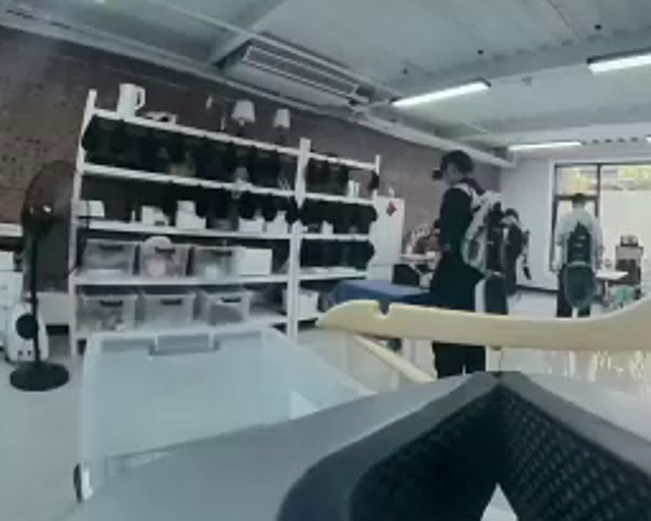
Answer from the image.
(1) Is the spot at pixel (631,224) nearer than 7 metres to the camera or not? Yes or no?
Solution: Yes
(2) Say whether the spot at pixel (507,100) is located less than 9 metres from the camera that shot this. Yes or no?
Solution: Yes
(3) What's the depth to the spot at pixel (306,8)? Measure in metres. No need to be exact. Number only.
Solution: 2.9
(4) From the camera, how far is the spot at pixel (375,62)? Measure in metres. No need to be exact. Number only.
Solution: 3.8
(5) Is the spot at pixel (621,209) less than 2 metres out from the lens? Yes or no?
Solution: No
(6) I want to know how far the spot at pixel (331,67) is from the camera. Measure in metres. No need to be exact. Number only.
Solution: 3.8
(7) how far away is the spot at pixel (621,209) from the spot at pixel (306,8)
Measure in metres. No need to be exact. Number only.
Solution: 4.4
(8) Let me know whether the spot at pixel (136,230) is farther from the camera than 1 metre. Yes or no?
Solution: Yes
